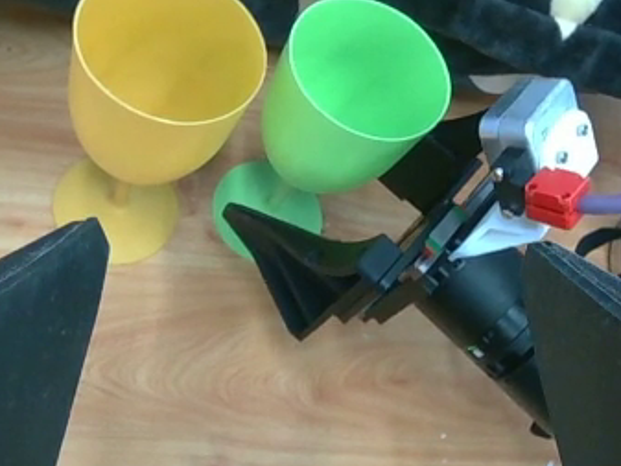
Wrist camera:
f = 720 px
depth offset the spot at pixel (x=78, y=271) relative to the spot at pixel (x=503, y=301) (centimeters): -19.8
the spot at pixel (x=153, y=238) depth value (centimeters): 44.0
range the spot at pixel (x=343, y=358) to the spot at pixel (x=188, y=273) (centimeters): 10.8
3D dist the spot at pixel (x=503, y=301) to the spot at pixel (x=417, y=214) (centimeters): 18.8
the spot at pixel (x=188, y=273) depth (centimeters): 44.1
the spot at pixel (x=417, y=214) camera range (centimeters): 51.7
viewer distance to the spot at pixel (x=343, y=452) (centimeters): 43.0
